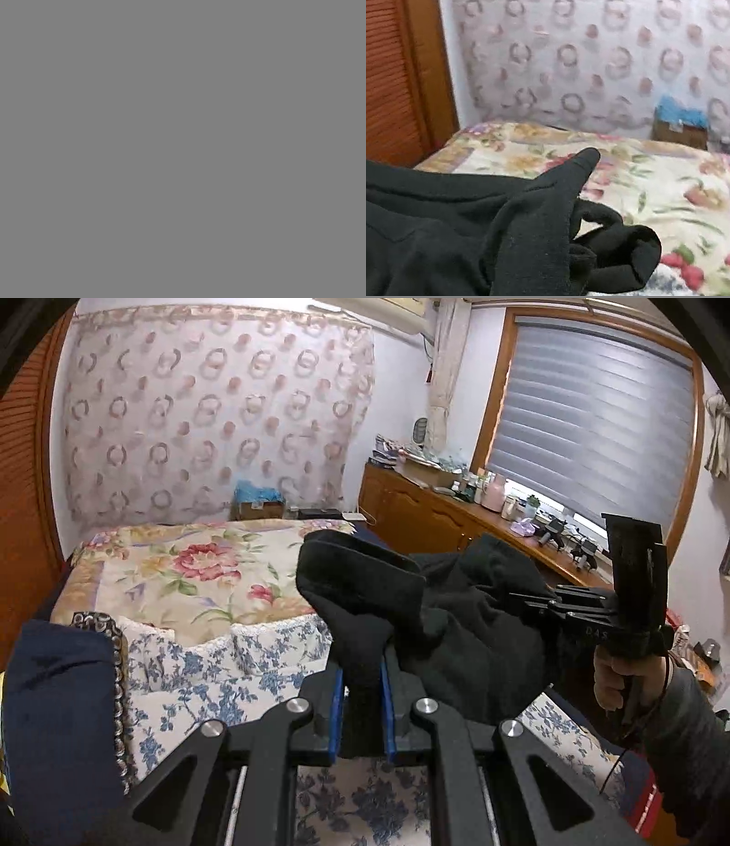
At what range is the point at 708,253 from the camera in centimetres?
70.3

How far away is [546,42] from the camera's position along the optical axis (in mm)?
2006

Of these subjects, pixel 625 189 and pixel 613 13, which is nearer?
pixel 625 189

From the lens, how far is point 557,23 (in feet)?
6.34

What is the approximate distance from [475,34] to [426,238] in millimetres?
2237

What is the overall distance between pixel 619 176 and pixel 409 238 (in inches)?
40.20

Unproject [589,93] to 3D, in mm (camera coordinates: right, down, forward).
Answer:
(269, -361, 2050)

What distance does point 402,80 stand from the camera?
121.8 cm

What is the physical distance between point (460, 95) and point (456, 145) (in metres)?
1.18

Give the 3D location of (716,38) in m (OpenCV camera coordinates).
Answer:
(0.992, -0.687, 1.614)

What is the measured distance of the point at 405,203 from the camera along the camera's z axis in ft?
0.50

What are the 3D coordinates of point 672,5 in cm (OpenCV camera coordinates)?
(73.2, -87.2, 164.8)

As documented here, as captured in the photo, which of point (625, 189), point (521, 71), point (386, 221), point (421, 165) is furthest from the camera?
point (521, 71)

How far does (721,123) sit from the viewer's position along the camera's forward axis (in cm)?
177.4

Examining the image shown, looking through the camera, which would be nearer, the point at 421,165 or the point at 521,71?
the point at 421,165

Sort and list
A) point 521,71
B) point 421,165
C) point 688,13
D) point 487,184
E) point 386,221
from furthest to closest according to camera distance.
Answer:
point 521,71, point 688,13, point 421,165, point 487,184, point 386,221

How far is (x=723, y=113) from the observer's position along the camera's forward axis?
5.746 ft

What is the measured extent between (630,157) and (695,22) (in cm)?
105.7

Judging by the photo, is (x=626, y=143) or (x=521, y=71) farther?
(x=521, y=71)

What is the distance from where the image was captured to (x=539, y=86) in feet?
7.05

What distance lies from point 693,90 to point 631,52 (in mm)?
442

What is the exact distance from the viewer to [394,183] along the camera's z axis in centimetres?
16.2

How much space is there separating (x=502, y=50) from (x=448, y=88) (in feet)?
1.71
